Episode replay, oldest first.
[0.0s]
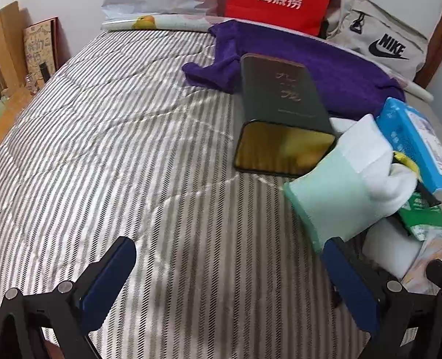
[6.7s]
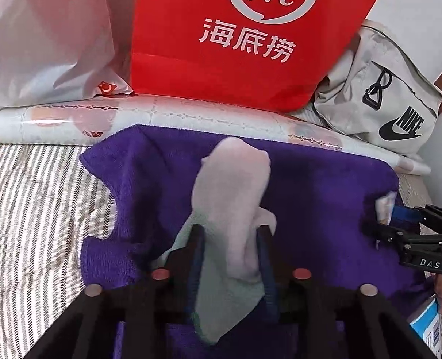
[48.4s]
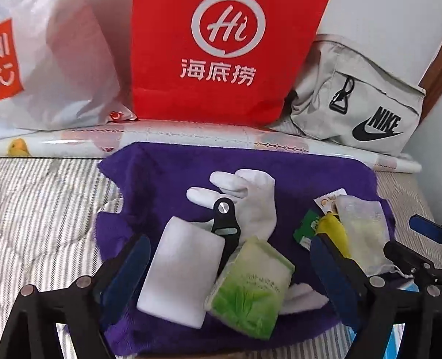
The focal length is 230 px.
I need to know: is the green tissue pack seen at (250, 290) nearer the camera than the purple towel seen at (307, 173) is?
Yes
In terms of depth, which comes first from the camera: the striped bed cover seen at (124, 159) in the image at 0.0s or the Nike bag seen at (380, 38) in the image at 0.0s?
striped bed cover
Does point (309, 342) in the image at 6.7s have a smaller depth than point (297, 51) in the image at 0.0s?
Yes
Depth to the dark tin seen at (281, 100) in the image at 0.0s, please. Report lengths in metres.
0.171
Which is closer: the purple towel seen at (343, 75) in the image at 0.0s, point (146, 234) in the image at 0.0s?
point (146, 234) in the image at 0.0s
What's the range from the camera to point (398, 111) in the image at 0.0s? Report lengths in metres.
0.223
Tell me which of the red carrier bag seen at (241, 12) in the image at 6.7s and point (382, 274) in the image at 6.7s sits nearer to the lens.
red carrier bag seen at (241, 12) in the image at 6.7s
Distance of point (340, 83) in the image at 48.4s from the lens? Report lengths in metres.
0.297
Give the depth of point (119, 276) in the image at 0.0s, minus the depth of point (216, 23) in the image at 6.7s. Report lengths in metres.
-0.079
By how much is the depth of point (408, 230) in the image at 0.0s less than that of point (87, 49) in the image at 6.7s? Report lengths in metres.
0.034
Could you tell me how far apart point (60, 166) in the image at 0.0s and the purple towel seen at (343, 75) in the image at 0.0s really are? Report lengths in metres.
0.482
